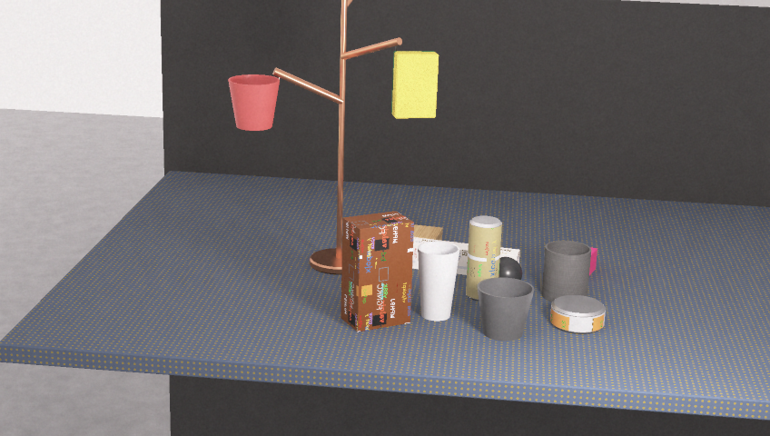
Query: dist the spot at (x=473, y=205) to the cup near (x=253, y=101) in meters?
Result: 0.68
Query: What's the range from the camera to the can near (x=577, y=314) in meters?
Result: 1.95
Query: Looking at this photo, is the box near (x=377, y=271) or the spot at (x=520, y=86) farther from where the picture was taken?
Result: spot at (x=520, y=86)
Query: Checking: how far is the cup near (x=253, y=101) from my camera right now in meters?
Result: 2.06
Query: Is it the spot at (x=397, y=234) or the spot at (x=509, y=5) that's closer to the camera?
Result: spot at (x=397, y=234)
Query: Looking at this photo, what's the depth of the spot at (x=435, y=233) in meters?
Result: 2.30
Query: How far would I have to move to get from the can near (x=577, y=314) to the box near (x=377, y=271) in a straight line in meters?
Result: 0.32
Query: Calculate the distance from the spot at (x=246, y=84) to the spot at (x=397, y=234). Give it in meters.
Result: 0.41
